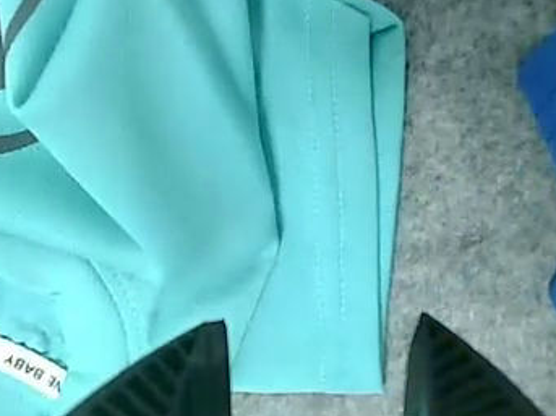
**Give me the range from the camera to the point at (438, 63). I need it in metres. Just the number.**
0.19

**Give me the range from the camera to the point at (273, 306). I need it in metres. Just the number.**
0.21

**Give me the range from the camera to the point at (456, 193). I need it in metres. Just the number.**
0.20

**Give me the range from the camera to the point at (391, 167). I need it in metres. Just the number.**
0.20

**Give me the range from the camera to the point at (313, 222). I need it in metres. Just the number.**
0.21

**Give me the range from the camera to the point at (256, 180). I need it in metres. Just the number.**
0.19

